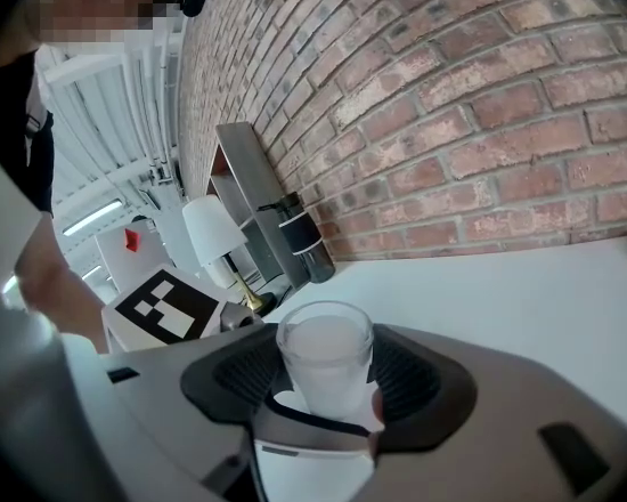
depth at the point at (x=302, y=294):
46.1cm
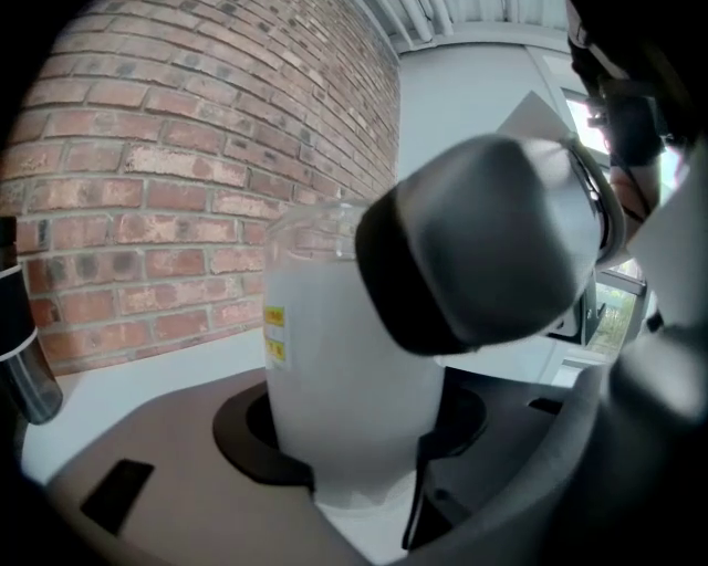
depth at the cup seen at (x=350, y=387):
5.2cm
